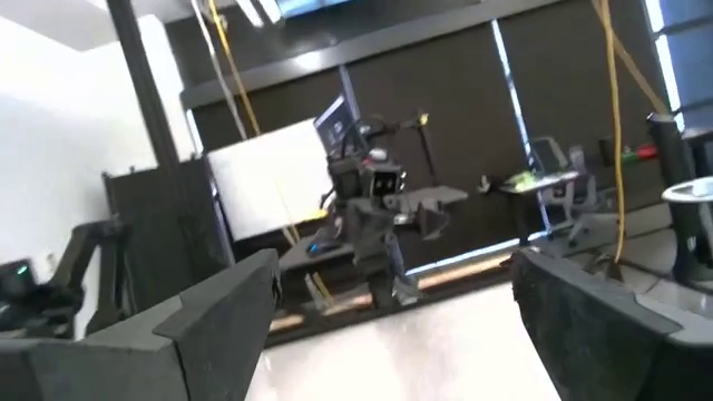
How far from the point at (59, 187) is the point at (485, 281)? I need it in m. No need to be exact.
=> 3.13 m.
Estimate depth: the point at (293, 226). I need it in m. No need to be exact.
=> 3.35 m.
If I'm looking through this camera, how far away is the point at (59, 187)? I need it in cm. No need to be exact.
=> 266 cm.
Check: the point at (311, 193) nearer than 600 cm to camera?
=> Yes.
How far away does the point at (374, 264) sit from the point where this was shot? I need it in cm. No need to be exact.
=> 76 cm.
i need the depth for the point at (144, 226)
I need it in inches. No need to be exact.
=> 113 in.
